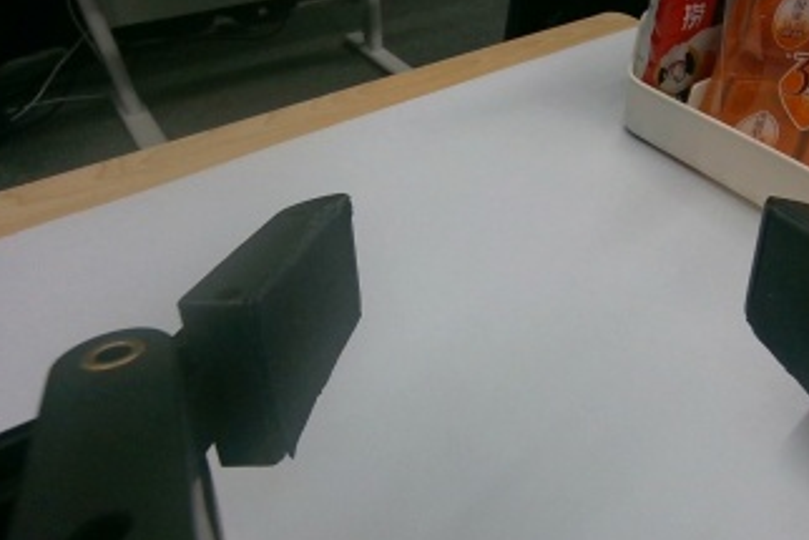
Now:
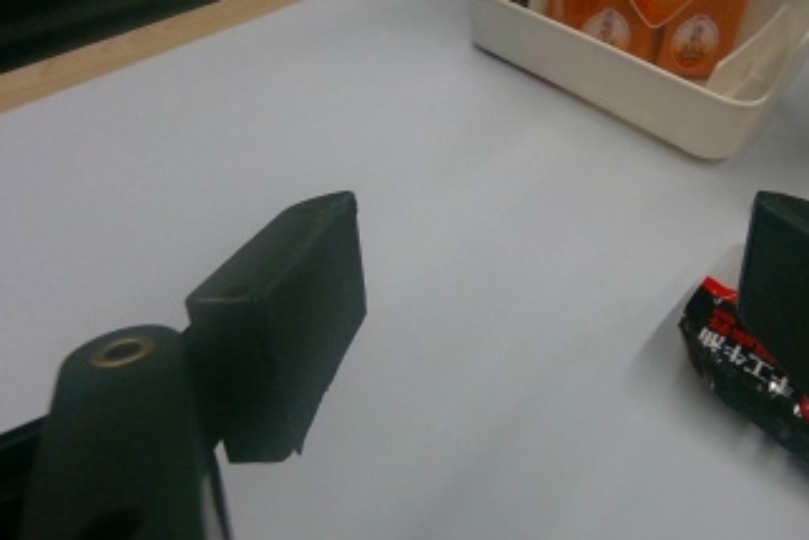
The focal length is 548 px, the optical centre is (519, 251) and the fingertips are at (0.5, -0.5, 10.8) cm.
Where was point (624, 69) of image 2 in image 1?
[768, 162]
